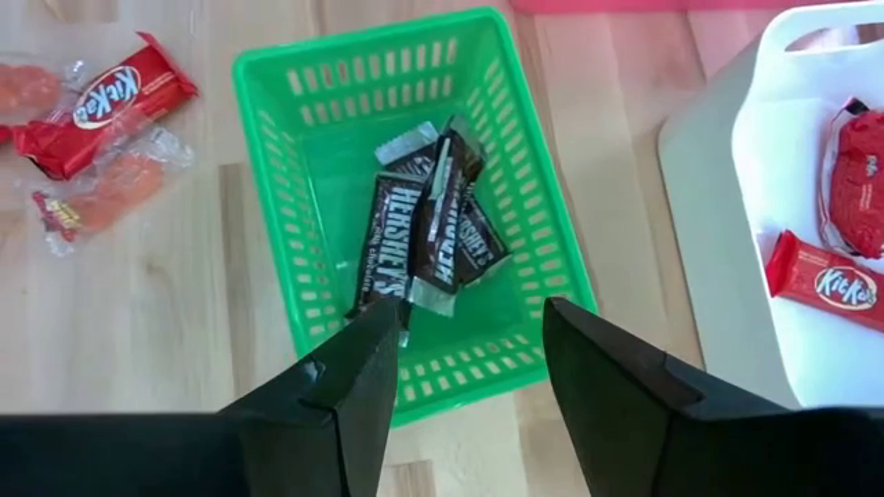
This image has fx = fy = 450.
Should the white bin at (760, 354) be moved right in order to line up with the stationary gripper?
No.
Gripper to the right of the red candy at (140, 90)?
Yes.
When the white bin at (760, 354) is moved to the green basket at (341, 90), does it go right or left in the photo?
Left.
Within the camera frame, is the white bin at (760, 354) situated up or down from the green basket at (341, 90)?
Down.
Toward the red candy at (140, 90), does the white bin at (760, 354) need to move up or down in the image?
Up.
